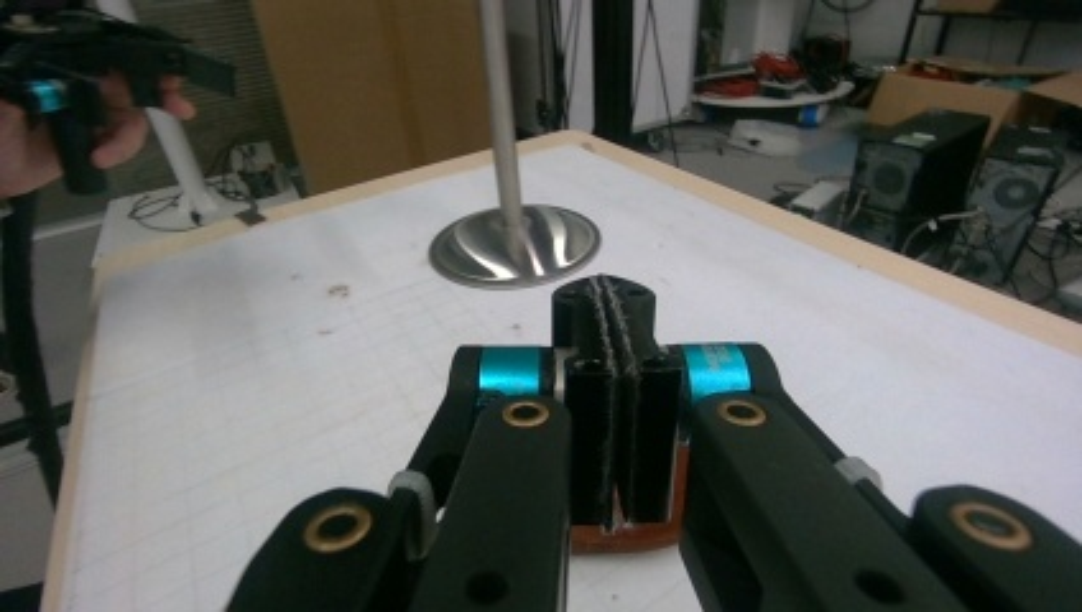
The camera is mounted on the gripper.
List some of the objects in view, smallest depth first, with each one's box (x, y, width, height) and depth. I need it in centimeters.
silver metal stand: [429, 0, 171, 288], 46.2 cm
black computer tower: [949, 125, 118, 158], 131.7 cm
black computer tower: [845, 110, 145, 145], 139.1 cm
brown cardboard panel: [253, 0, 237, 194], 178.6 cm
cardboard box: [865, 59, 217, 84], 220.0 cm
brown cardboard panel: [865, 71, 156, 72], 220.6 cm
brown cardboard panel: [921, 56, 141, 23], 224.0 cm

